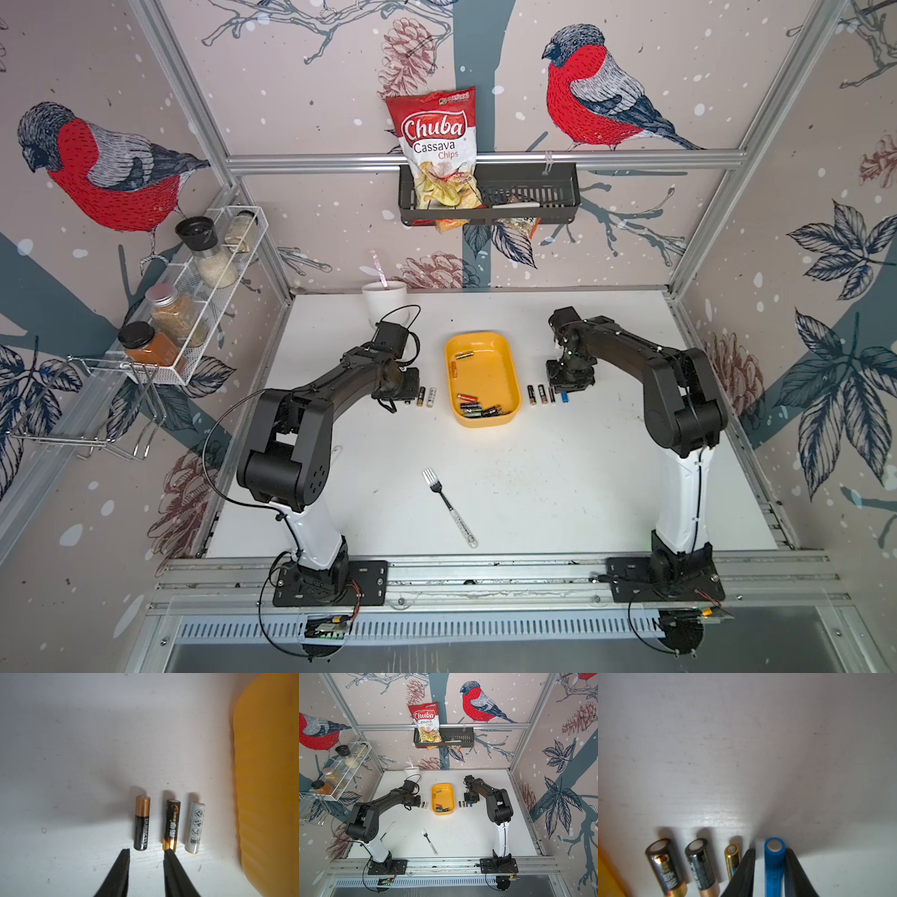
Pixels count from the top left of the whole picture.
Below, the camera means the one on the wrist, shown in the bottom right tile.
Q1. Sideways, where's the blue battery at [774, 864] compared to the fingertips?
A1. Right by 0.004 m.

